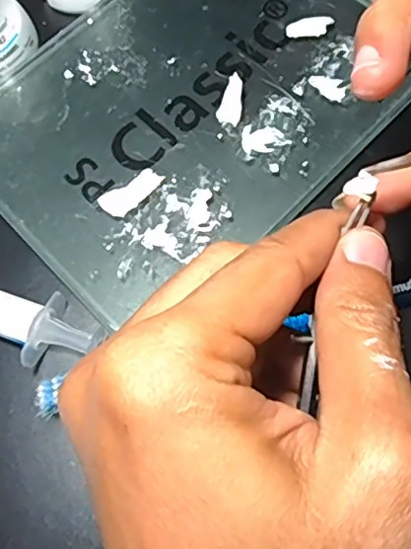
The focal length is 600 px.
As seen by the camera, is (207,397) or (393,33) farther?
(393,33)

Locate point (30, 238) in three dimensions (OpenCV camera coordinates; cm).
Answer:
(-7.7, -1.6, 26.0)

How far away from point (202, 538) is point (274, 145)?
0.588 feet

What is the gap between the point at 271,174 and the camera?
0.26 meters

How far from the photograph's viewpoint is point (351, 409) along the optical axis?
132 mm

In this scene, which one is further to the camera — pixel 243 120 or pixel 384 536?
pixel 243 120

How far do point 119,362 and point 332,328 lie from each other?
2.09 inches

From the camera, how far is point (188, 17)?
289mm

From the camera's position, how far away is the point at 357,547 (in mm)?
119

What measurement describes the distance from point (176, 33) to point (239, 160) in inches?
3.16

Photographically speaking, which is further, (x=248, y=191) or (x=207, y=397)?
(x=248, y=191)

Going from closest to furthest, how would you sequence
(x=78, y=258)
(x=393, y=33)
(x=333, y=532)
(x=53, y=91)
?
(x=333, y=532) < (x=393, y=33) < (x=78, y=258) < (x=53, y=91)

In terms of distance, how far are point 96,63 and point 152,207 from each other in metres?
0.08

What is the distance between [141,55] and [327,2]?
0.316ft

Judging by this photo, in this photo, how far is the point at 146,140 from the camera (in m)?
0.27

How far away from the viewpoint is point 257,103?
0.27 meters

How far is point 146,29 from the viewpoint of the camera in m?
0.28

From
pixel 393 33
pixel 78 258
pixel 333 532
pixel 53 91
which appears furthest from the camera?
pixel 53 91

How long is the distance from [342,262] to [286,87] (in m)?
0.14

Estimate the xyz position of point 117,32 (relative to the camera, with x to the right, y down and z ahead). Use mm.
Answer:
(-43, -119, 282)

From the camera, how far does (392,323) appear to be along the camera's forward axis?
0.481 ft

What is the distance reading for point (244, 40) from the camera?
11.11 inches

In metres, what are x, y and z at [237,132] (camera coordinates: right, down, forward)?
(0.014, -0.064, 0.263)
